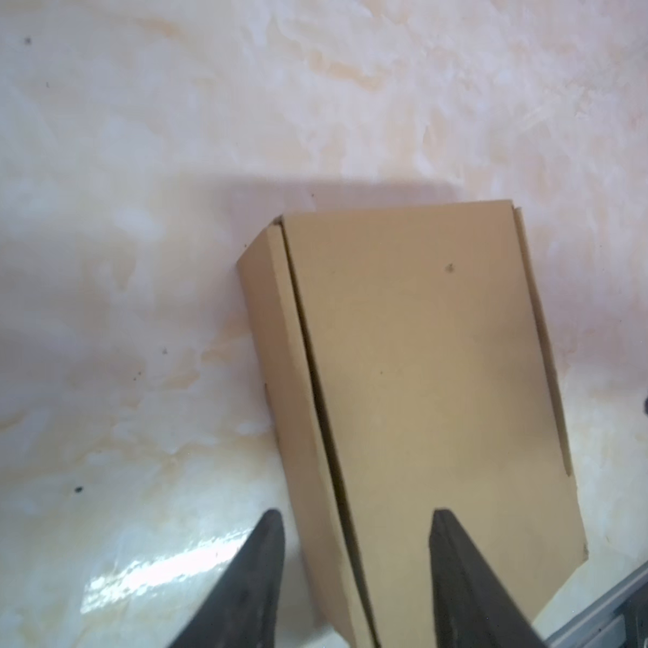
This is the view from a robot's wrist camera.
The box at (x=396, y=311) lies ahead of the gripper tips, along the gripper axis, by 0.078 m.
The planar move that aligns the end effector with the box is 0.019 m to the right and 0.023 m up.
